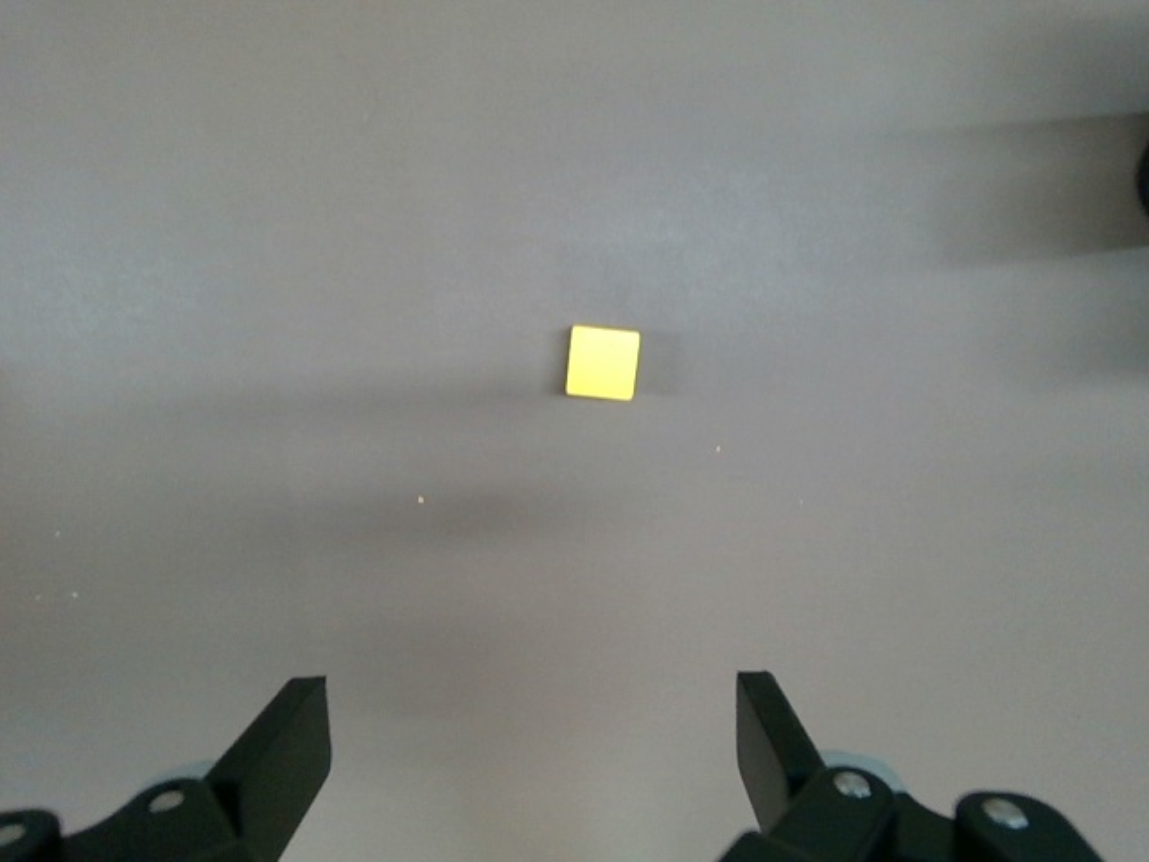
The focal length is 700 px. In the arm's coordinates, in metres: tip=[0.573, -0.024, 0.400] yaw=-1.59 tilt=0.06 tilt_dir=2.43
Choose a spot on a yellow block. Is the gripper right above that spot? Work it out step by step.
Yellow block: pixel (604, 354)
Where the gripper would land: (580, 426)
Offset right in the picture ≈ 0.020 m
Offset up in the picture ≈ 0.059 m
Picture right, in the arm's axes = (cos(yaw), sin(yaw)) = (cos(-1.59), sin(-1.59)) = (-0.019, -1.000)
Picture up, in the arm's axes = (-sin(yaw), cos(yaw)) = (1.000, -0.019)
Move = offset right × picture right + offset up × picture up = 0.020 × (-0.019, -1.000) + 0.059 × (1.000, -0.019) = (0.059, -0.021) m
Target = tip + move = (0.573, -0.024) + (0.059, -0.021) = (0.632, -0.045) m
Distance to move = √(0.059² + (-0.021)²) = 0.063 m
Lined up (within 0.02 m)? 0.063 ≥ 0.02, so no
